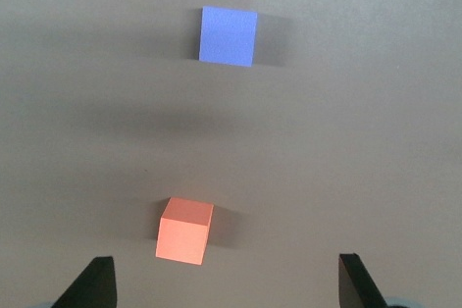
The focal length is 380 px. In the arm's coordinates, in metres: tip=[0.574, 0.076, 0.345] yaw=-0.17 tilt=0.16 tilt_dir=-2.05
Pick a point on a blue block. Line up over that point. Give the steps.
Blue block: pixel (229, 30)
Going straight down, the gripper lands at: (254, 98)
Gap right in the picture ~ -0.025 m
Gap up in the picture ~ 0.089 m
Picture right, in the arm's axes = (cos(yaw), sin(yaw)) = (cos(-0.17), sin(-0.17)) = (0.986, -0.169)
Picture up, in the arm's axes = (-sin(yaw), cos(yaw)) = (0.169, 0.986)
Move = gap right * picture right + gap up * picture up = -0.025 * (0.986, -0.169) + 0.089 * (0.169, 0.986) = (-0.010, 0.092) m
New position = tip + move = (0.574, 0.076) + (-0.010, 0.092) = (0.564, 0.168) m
Distance to move = sqrt((-0.010)**2 + 0.092**2) = 0.093 m
Lined up before moving (within 0.02 m)? 0.093 >= 0.02, so no
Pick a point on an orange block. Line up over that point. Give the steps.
Orange block: pixel (185, 220)
Going straight down, the gripper lands at: (254, 98)
Gap right in the picture ~ -0.088 m
Gap up in the picture ~ -0.149 m
Picture right, in the arm's axes = (cos(yaw), sin(yaw)) = (cos(-0.17), sin(-0.17)) = (0.986, -0.169)
Picture up, in the arm's axes = (-sin(yaw), cos(yaw)) = (0.169, 0.986)
Move = gap right * picture right + gap up * picture up = -0.088 * (0.986, -0.169) + (-0.149) * (0.169, 0.986) = (-0.112, -0.132) m
New position = tip + move = (0.574, 0.076) + (-0.112, -0.132) = (0.462, -0.056) m
Distance to move = sqrt((-0.112)**2 + (-0.132)**2) = 0.173 m
Lined up before moving (within 0.02 m)? 0.173 >= 0.02, so no
